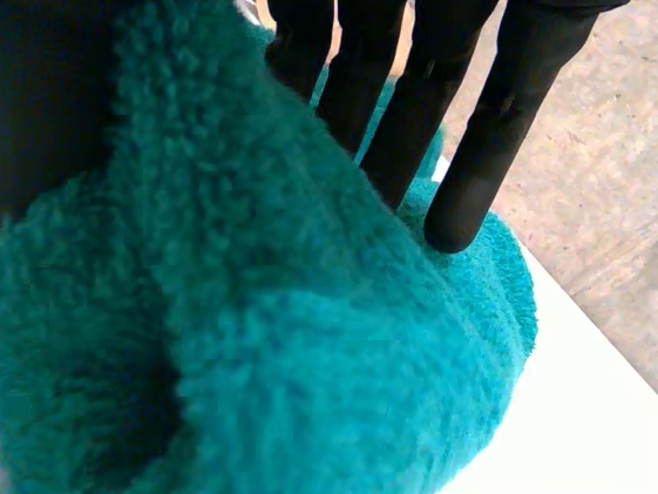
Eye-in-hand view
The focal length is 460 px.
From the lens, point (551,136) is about 65cm away.
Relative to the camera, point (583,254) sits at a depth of 61cm.
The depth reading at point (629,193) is 59cm.
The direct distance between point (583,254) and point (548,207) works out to 8cm.
